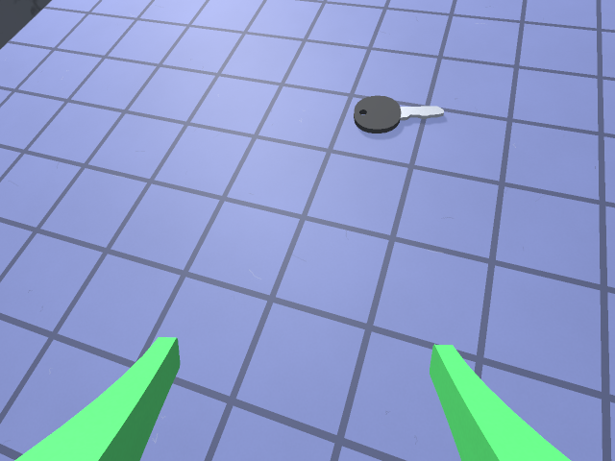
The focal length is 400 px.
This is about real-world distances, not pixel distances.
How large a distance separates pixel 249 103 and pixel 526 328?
17.7 centimetres

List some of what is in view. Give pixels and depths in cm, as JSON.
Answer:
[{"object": "key", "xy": [388, 113], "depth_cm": 21.1}]

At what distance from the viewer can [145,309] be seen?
171 millimetres

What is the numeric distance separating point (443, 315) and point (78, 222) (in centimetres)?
17.4

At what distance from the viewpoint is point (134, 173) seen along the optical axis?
211 mm

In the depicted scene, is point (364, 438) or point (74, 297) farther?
point (74, 297)

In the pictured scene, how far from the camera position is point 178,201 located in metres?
0.199

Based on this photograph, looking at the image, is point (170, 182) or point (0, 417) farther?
point (170, 182)

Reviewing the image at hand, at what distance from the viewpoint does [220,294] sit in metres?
0.172

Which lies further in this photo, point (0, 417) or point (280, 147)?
point (280, 147)

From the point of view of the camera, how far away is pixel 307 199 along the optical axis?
7.57 inches

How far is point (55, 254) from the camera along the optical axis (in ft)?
0.623

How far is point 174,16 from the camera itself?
0.919ft

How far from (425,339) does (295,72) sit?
168 mm

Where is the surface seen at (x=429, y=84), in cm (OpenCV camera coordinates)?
(6.7, -8.1, 22.3)

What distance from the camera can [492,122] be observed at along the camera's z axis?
0.206 metres

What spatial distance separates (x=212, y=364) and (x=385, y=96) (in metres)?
0.159

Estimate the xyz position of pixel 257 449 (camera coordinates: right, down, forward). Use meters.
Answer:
(-0.018, 0.076, 0.141)
